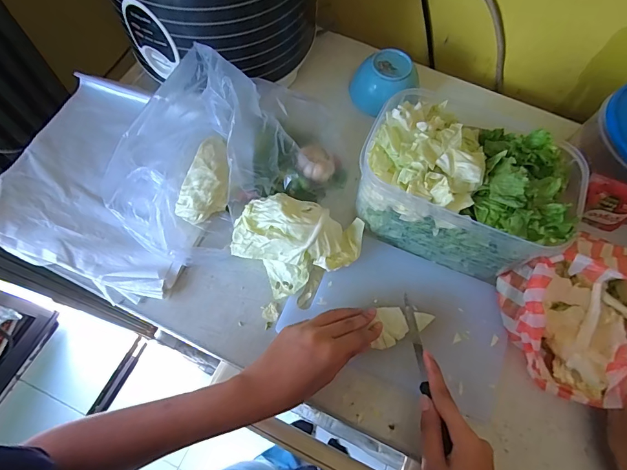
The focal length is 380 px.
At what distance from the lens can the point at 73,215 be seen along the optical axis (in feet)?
1.510

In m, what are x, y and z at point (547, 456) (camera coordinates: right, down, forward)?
(0.239, 0.226, 0.387)

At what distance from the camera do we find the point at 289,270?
0.434 m

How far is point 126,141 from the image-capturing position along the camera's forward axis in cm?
43.9

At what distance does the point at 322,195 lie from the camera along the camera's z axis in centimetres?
48.2

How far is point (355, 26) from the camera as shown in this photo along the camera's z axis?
641mm

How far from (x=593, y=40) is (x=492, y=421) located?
0.515 meters

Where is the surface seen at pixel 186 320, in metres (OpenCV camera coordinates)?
(-0.144, 0.097, 0.429)

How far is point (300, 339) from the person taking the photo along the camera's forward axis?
354 millimetres

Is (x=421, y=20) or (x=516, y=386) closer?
(x=516, y=386)

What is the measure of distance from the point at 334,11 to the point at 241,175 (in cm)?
38.6

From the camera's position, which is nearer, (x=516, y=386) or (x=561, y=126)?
(x=516, y=386)

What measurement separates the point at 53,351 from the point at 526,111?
1.631 m

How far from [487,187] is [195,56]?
13.13 inches

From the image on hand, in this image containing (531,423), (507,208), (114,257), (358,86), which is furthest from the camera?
(358,86)

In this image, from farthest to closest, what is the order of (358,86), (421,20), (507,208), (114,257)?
1. (421,20)
2. (358,86)
3. (114,257)
4. (507,208)

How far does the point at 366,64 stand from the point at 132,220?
364mm

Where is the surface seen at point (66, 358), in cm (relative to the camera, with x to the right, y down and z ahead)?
(-93.0, 46.5, 142.5)

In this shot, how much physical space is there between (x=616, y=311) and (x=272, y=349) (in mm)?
349

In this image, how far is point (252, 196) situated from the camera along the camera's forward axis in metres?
0.449

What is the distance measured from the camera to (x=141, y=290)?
0.425m

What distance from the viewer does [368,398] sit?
40.3 cm

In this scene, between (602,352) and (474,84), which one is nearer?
(602,352)
